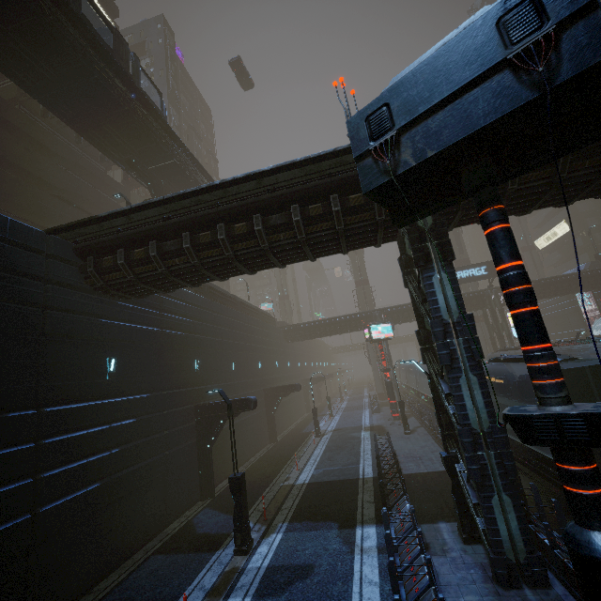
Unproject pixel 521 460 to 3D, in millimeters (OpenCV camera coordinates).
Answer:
(8371, 6061, 11375)

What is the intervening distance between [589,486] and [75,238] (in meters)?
15.1

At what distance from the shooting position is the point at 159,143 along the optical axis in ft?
70.8

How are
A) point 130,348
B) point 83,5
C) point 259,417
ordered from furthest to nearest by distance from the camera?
point 83,5 → point 259,417 → point 130,348

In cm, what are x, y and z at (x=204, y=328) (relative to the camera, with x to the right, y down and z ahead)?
(-645, 186, 2012)

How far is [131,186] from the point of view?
34.8 m

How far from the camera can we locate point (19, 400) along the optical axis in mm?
8977

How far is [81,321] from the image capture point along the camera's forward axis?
1126 cm

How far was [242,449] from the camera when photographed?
22.7m

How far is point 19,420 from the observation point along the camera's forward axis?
28.5 feet

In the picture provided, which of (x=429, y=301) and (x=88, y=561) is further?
(x=88, y=561)

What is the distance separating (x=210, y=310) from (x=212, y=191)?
12860 millimetres

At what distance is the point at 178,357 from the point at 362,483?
1188 cm

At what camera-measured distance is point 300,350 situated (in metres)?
49.2

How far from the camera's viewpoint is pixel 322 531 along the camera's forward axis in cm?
1116

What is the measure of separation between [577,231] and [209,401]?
227 feet

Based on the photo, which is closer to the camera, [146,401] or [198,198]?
[198,198]

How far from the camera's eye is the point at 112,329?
1260 centimetres

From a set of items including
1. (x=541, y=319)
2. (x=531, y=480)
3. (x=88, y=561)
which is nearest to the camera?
(x=541, y=319)

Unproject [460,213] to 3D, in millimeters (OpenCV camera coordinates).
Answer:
(5286, -2868, 9922)

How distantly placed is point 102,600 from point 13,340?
331 inches

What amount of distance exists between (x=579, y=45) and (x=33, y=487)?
14493 millimetres

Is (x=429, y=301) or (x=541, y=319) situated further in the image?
(x=429, y=301)
